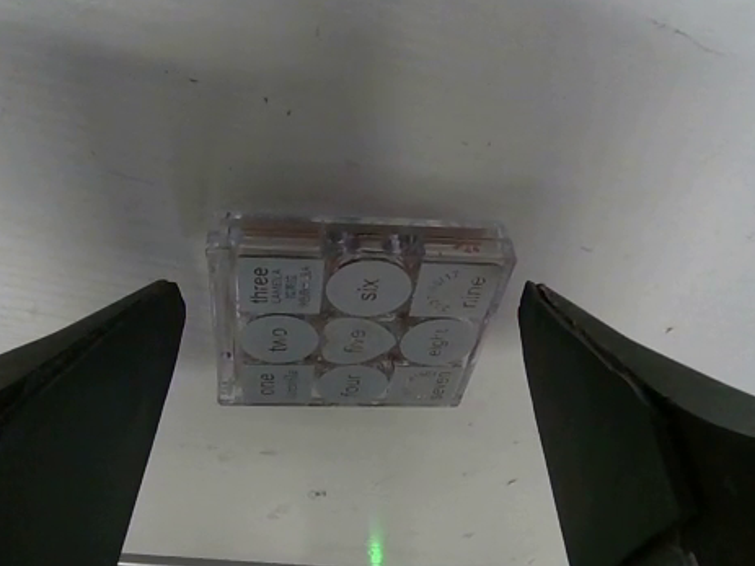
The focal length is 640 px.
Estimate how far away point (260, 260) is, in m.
0.143
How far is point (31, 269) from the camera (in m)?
0.154
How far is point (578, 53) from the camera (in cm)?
12.3
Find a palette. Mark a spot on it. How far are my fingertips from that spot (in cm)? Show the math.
Where the fingertips would meet: at (350, 298), depth ≈ 14.9 cm
Palette: at (341, 310), depth ≈ 15.6 cm
Forward = object depth − fingertip depth = 15.6 − 14.9 = 0.7 cm
Right of the fingertips ≈ -0.2 cm
Down from the fingertips ≈ 0.4 cm
Straight-line distance = √(forward² + right² + down²) = √(0.7² + (-0.2)² + 0.4²) = 0.8 cm
